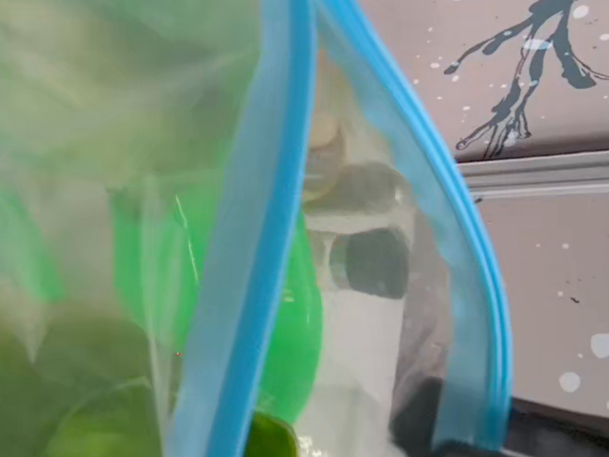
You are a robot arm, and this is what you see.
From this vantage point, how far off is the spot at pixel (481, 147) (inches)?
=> About 40.4 in
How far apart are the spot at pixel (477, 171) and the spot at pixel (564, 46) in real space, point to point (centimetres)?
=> About 25.5 cm
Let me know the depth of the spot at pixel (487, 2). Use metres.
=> About 0.762 m
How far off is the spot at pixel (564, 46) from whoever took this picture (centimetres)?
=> About 81.3 cm
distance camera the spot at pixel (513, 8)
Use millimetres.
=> About 767 mm
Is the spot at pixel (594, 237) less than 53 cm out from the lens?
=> No
